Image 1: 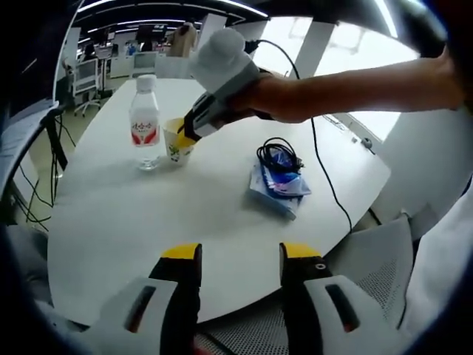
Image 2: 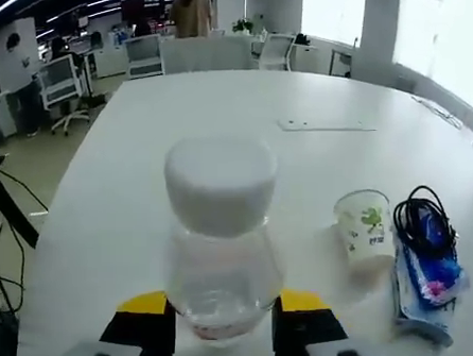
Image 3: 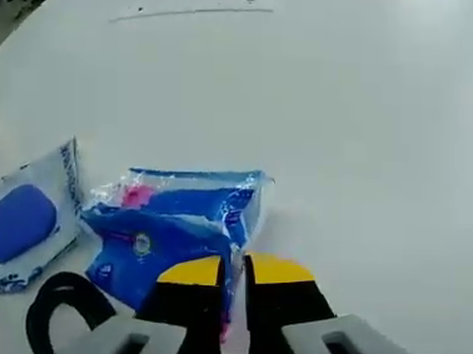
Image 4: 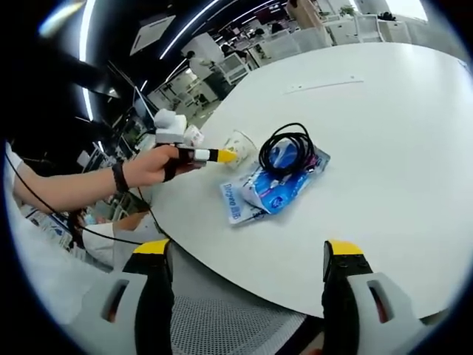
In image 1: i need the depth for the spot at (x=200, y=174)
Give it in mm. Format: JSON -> {"value_mm": 304}
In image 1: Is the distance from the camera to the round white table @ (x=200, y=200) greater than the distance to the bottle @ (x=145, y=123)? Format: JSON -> {"value": true}
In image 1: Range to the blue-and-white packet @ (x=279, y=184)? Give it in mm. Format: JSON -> {"value_mm": 329}
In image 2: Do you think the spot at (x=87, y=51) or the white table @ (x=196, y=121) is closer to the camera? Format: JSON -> {"value": "white table @ (x=196, y=121)"}
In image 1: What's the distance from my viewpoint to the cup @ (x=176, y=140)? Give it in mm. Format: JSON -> {"value_mm": 239}
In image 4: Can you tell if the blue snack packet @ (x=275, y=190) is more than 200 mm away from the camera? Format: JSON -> {"value": true}
